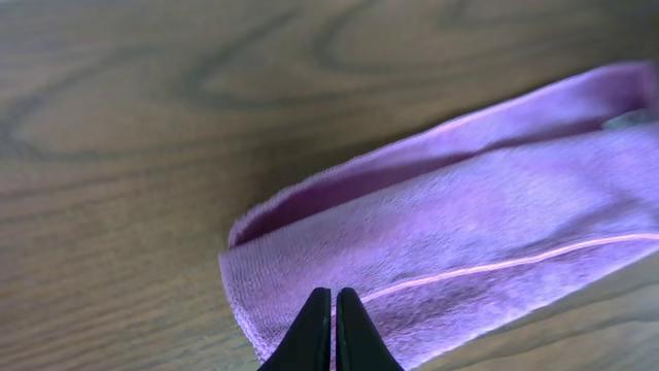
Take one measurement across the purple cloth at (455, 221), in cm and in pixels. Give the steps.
Real span ~ 12.1 cm
Endpoints: (421, 134), (496, 327)
Span in pixels = sqrt((496 - 421)**2 + (327 - 134)**2) = 207 px
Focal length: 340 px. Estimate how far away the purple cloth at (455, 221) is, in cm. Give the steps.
Depth = focal length * real span / span in pixels = 340 * 12.1 / 207 = 19.9 cm
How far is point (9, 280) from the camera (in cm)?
18.1
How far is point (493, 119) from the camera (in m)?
0.225
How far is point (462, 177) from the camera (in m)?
0.200
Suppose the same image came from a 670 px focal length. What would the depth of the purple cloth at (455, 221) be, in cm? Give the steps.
Depth = focal length * real span / span in pixels = 670 * 12.1 / 207 = 39.2 cm
